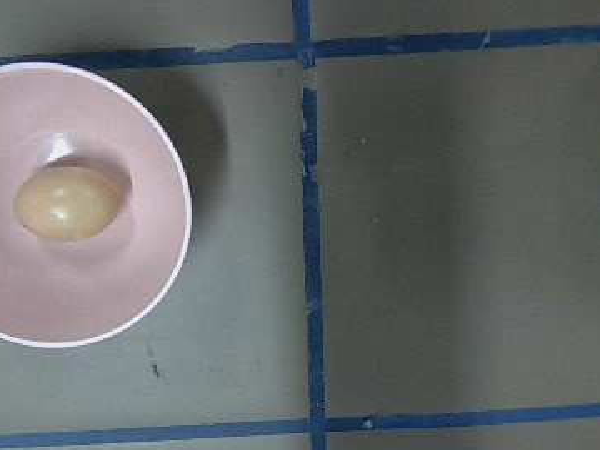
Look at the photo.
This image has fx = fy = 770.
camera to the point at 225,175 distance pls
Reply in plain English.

Roughly 45.9cm from the viewpoint.

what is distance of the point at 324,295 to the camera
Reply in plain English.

Maybe 47.9cm.

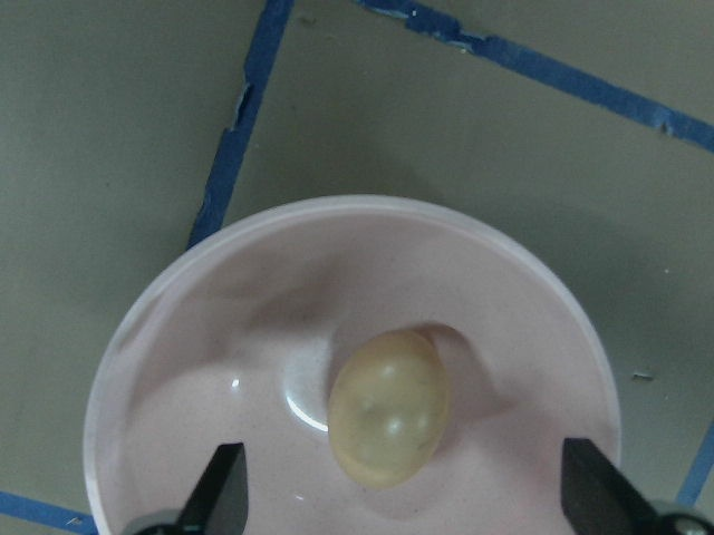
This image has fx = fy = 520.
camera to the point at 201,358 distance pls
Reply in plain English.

Roughly 18.0cm from the viewpoint.

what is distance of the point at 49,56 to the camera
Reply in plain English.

Maybe 18.5cm.

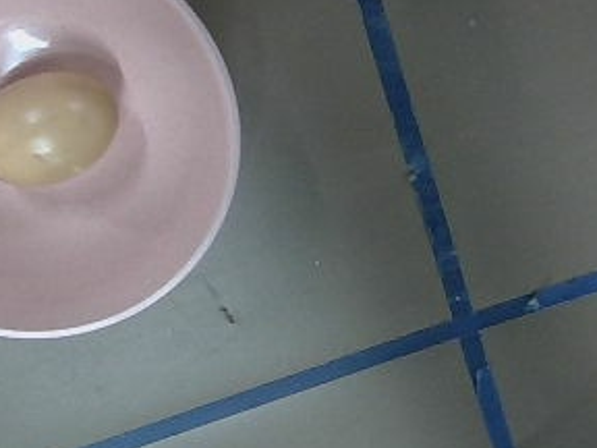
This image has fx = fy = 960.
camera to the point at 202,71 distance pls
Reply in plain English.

Roughly 35.3cm from the viewpoint.

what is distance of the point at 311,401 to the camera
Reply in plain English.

Maybe 45.7cm.

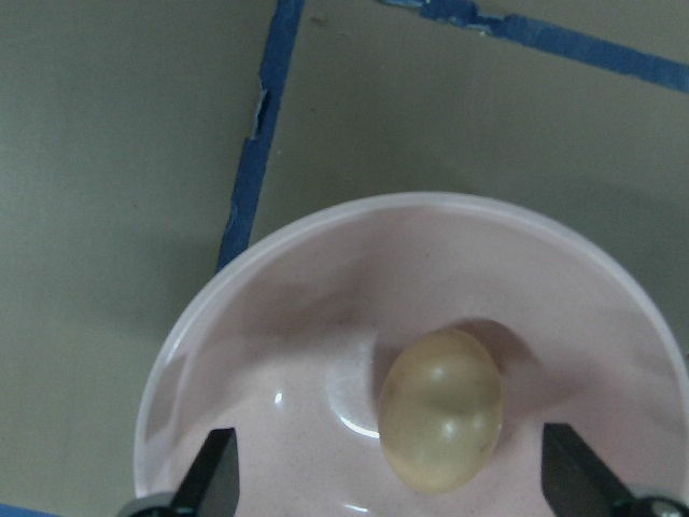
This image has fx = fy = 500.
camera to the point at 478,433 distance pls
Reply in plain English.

Roughly 16.2cm from the viewpoint.

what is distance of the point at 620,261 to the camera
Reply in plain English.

Maybe 19.6cm.

